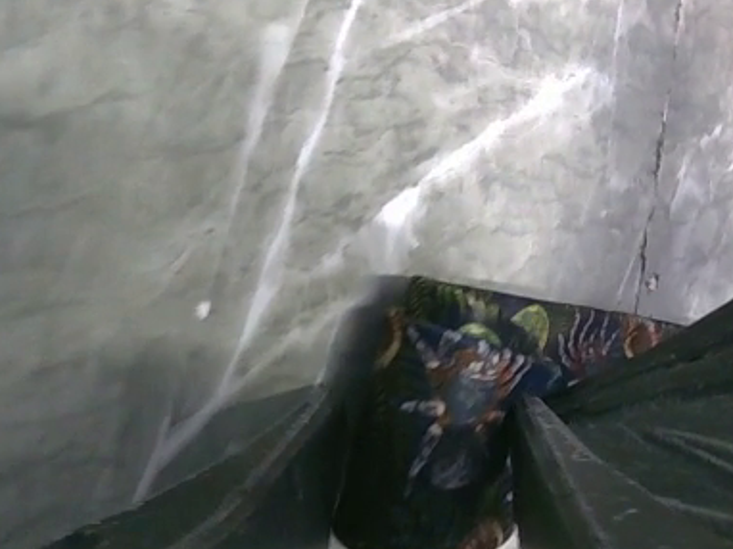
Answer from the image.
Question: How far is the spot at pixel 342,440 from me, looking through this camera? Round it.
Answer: ~15cm

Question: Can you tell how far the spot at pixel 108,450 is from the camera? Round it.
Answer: ~12cm

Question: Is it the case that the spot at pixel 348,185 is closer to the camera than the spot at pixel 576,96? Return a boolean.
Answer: True

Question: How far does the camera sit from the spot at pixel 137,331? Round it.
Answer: ~13cm

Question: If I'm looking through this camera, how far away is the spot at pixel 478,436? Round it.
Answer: ~14cm

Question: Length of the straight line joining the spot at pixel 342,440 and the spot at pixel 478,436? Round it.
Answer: ~3cm

